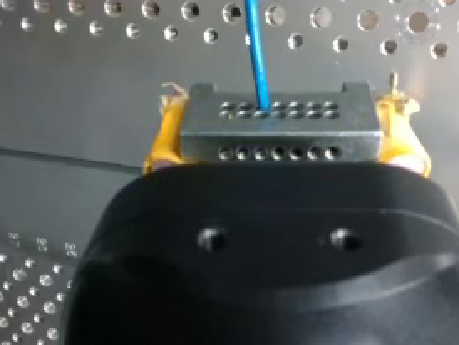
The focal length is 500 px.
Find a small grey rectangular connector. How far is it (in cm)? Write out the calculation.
Location: (319, 126)
Edges: (183, 123), (379, 123)
Size in the image = 379 - 183 = 196 px
Real size: about 4.7 cm
Depth = focal length * real size / size in the image = 500 * 4.7 / 196 = 12.0 cm
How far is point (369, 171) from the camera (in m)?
0.089
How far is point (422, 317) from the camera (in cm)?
7.1
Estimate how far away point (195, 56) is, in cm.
23.8
